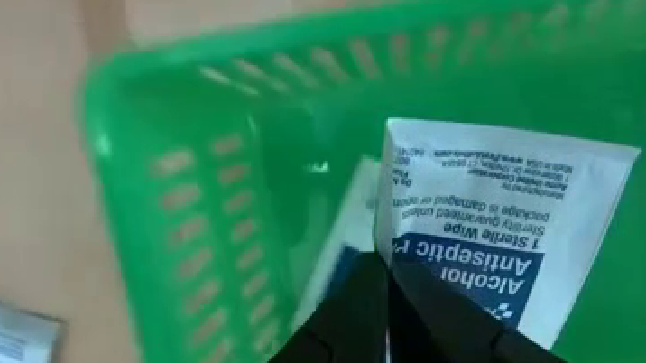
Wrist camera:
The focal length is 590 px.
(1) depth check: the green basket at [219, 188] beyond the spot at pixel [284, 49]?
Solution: Yes
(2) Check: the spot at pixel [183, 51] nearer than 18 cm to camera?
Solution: Yes
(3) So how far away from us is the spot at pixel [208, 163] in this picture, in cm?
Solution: 13.3 cm
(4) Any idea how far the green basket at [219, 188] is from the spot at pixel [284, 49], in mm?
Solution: 50 mm
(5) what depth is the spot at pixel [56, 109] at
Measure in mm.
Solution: 162 mm
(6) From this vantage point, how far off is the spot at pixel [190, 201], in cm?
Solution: 12.3 cm
